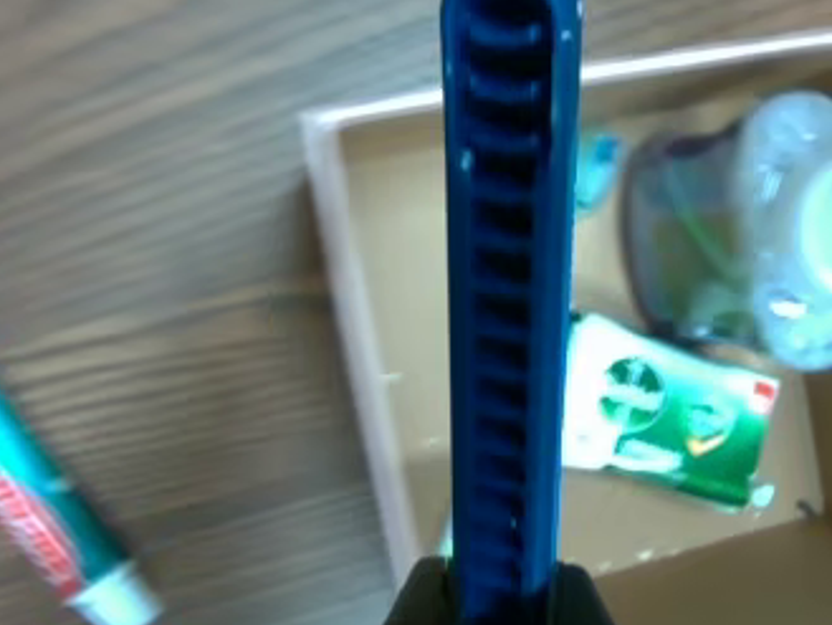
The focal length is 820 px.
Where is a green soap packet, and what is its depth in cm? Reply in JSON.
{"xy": [671, 408], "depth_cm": 30.9}
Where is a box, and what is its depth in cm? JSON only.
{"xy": [772, 595], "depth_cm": 30.1}
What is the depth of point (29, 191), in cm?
28.3
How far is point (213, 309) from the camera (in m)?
0.299
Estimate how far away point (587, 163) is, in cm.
30.3
